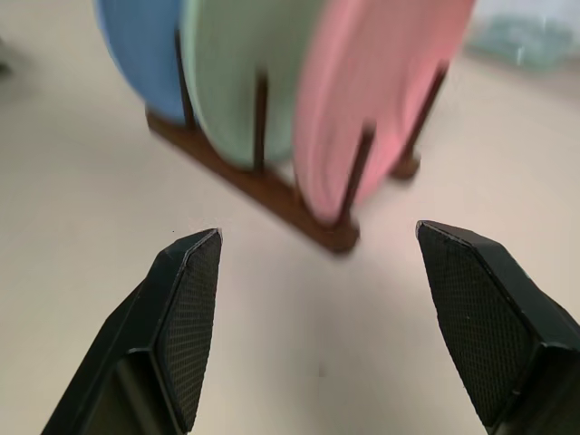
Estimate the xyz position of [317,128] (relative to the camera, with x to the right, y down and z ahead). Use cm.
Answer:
(1.3, -3.6, 14.7)

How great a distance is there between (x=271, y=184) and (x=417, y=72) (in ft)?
0.42

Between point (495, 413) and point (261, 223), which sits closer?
point (495, 413)

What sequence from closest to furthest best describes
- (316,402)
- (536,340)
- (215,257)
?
1. (536,340)
2. (215,257)
3. (316,402)

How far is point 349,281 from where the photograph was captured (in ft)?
0.76

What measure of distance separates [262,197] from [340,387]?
0.458 feet

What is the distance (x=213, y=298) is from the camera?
0.10 m

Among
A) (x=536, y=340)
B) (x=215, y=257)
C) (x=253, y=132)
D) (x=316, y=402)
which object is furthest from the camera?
(x=253, y=132)

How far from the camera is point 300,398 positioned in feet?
0.59

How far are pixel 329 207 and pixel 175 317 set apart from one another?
0.506 feet

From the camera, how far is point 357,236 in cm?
24.4

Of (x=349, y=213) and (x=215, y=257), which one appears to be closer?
(x=215, y=257)

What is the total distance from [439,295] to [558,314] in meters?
0.03

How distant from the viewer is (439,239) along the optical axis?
91mm

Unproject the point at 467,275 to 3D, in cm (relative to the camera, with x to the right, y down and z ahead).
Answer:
(3.9, 1.3, 7.6)

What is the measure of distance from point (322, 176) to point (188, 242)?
11.1 centimetres

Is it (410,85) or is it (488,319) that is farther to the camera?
(410,85)

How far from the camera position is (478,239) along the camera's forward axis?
79 millimetres

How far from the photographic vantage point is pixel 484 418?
0.227 feet

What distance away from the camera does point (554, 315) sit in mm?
61

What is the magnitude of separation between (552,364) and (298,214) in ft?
0.66

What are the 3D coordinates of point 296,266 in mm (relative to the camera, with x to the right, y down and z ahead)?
(8, 34, 239)

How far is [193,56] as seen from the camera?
178mm
